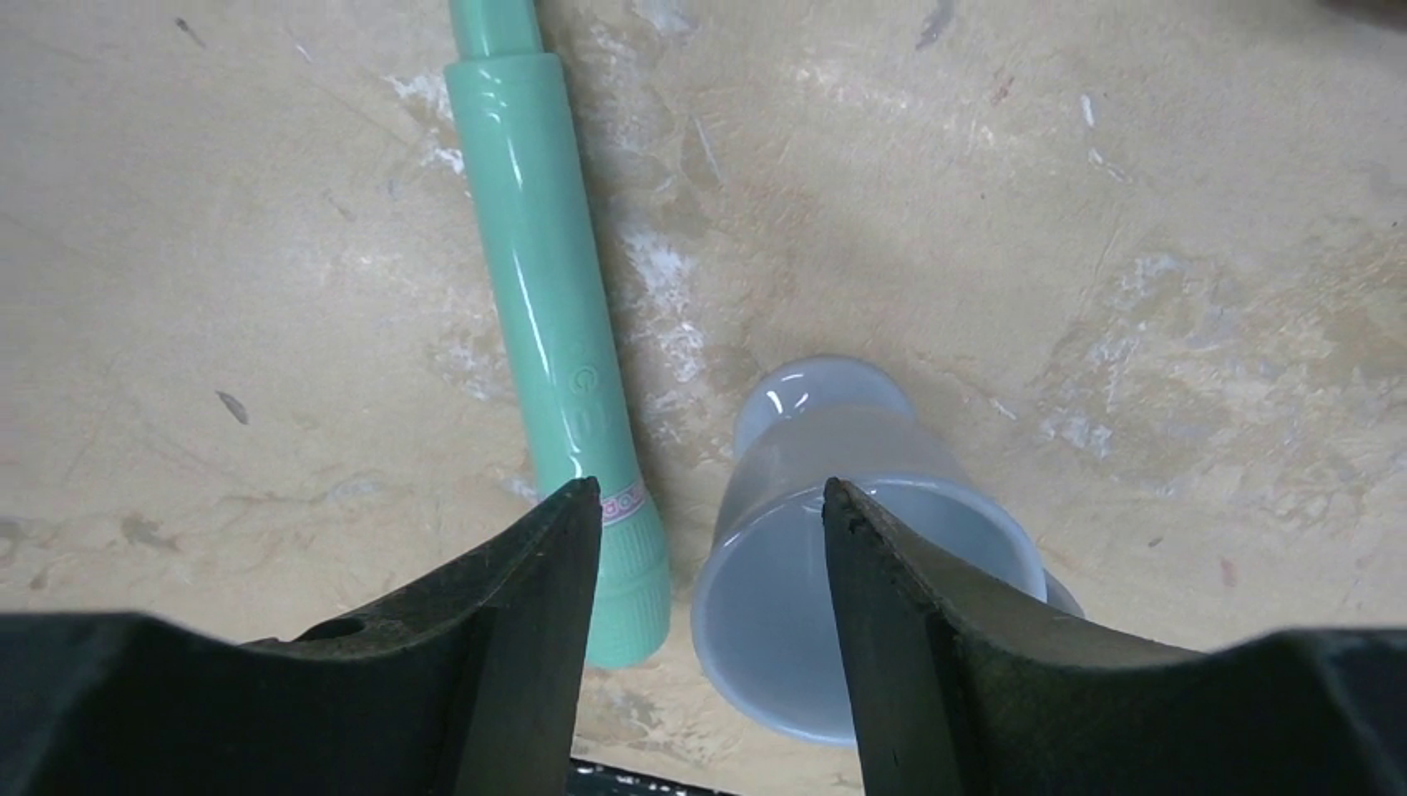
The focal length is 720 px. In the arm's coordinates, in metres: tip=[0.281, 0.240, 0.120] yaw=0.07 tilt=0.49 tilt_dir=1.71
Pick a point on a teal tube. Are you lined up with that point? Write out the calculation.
Teal tube: pixel (505, 82)
Spot straight below the gripper: (721, 380)
Error right in the picture: about -0.056 m
Error up in the picture: about 0.092 m
Picture right, in the arm's axes = (cos(yaw), sin(yaw)) = (cos(0.07), sin(0.07)) = (0.998, 0.070)
Picture up, in the arm's axes = (-sin(yaw), cos(yaw)) = (-0.070, 0.998)
Move = error right * picture right + error up * picture up = -0.056 * (0.998, 0.070) + 0.092 * (-0.070, 0.998) = (-0.062, 0.088) m
New position = tip + move = (0.281, 0.240) + (-0.062, 0.088) = (0.219, 0.328) m
Distance to move = sqrt((-0.062)^2 + 0.088^2) = 0.108 m
Lined up (within 0.02 m)? 0.108 >= 0.02, so no
